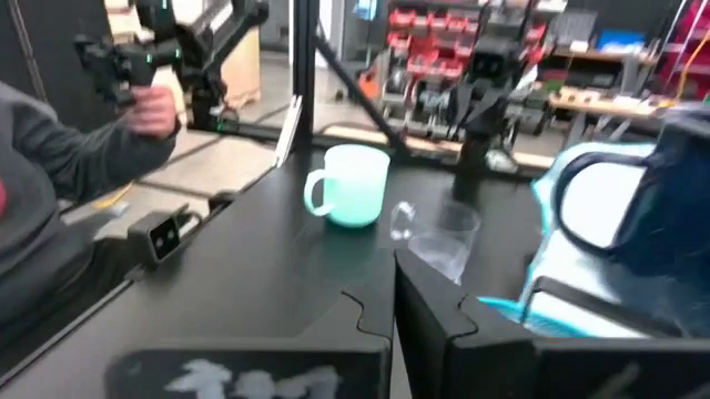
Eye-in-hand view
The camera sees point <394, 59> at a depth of 2.351 m.
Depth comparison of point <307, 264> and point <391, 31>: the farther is point <391, 31>.
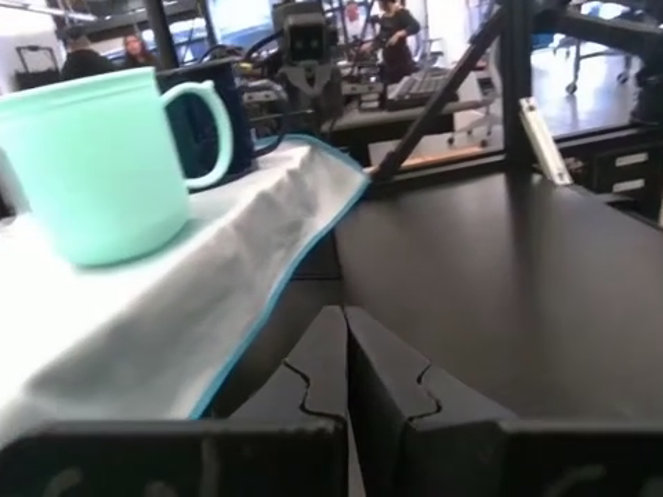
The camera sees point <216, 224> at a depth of 0.276 m.
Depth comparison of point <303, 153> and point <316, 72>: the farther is point <316, 72>.
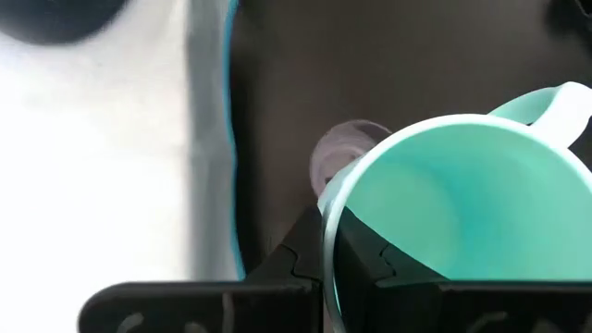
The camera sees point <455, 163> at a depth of 0.118 m.
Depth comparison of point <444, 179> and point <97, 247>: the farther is point <97, 247>.
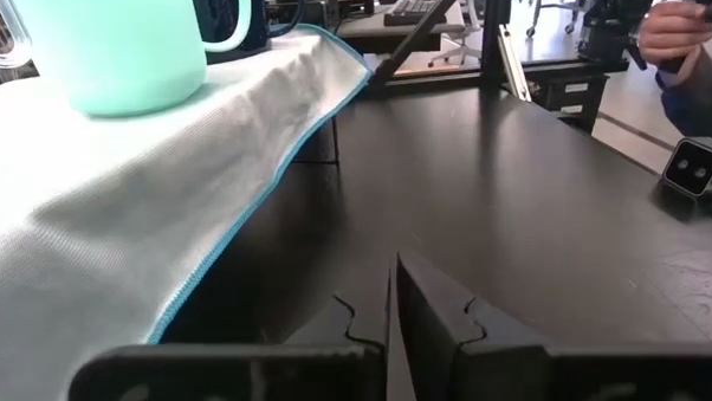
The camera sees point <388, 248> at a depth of 0.328 m.
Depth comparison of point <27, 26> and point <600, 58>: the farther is point <600, 58>.
